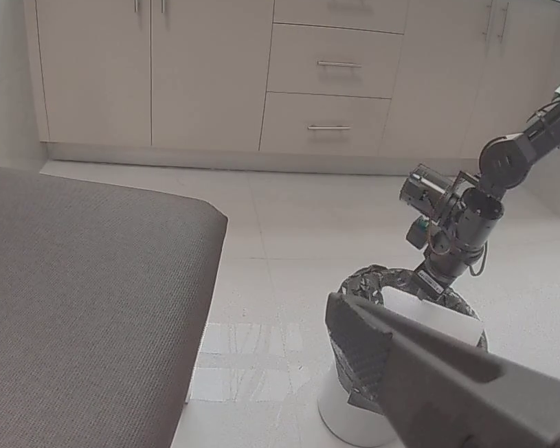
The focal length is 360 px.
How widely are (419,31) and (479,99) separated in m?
0.40

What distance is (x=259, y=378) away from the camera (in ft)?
2.37

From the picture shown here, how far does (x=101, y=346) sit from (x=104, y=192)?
0.20 m

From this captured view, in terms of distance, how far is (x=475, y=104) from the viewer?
1.30m

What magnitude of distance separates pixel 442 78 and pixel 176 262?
123.4 centimetres

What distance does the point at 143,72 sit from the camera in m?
0.97

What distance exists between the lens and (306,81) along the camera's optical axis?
1104 mm

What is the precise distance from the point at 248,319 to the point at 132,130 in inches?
27.98

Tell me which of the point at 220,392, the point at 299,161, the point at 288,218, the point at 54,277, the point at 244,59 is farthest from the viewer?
the point at 299,161

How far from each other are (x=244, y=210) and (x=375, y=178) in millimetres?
596

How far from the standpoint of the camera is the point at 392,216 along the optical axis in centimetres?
126.6

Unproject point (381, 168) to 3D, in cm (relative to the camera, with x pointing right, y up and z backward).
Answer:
(40.6, 20.2, -145.0)

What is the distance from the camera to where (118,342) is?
9.24 inches

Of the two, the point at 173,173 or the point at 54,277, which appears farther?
the point at 173,173

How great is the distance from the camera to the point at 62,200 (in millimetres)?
332

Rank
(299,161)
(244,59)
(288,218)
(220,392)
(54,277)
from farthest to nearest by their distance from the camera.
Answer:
(299,161)
(288,218)
(244,59)
(220,392)
(54,277)

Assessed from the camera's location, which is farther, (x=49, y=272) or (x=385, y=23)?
(x=385, y=23)

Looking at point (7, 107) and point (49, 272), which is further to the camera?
point (7, 107)

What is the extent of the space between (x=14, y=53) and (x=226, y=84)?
67.1cm

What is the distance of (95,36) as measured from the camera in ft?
2.81

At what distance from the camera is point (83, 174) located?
1.12 m

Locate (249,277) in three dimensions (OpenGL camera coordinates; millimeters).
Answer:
(-75, -136, -933)

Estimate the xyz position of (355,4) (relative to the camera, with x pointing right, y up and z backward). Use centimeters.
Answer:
(27.1, 63.7, -98.0)
